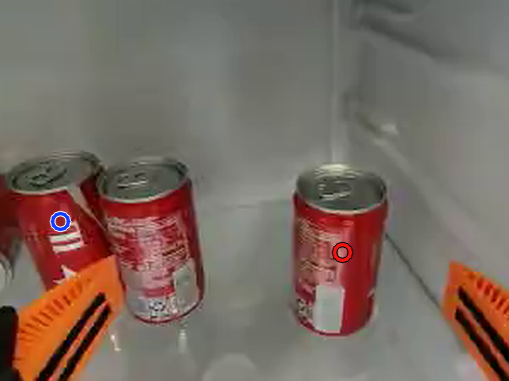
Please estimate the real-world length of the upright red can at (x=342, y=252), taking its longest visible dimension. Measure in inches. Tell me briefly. I make the upright red can at (x=342, y=252) about 4.4 inches.
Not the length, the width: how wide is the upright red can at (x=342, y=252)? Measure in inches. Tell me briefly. Around 2.1 inches, I'd say.
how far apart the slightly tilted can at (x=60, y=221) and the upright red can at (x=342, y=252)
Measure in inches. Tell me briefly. Straight line: 6.8 inches.
